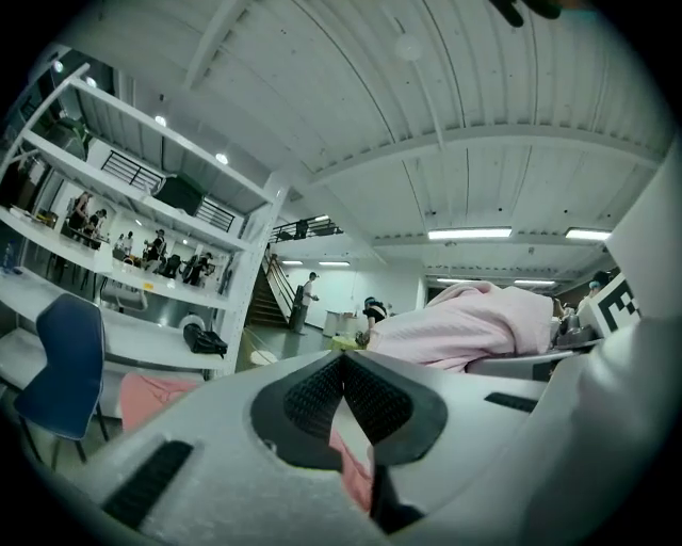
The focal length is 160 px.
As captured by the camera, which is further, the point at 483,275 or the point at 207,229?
the point at 483,275

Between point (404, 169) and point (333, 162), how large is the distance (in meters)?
0.875

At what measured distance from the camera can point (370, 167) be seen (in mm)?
1548

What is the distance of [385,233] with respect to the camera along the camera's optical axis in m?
3.176

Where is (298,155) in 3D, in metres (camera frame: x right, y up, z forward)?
(-0.535, 1.470, 1.742)

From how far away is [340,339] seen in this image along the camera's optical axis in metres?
2.149

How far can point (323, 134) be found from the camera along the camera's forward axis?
1423 millimetres

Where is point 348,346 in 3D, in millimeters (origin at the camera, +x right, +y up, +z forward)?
(100, -967, 1956)

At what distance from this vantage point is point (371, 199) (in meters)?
2.331

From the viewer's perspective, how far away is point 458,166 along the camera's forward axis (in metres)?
1.351

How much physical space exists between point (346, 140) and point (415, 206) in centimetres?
136.0

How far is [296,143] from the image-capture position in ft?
5.147

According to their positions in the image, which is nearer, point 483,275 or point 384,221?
point 384,221

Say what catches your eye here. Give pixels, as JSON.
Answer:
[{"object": "cloth", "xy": [469, 325]}]

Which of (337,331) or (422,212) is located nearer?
(422,212)

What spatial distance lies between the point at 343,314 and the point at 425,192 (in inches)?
137.16

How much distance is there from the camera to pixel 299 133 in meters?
1.436

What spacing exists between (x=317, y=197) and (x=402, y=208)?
1.315 m
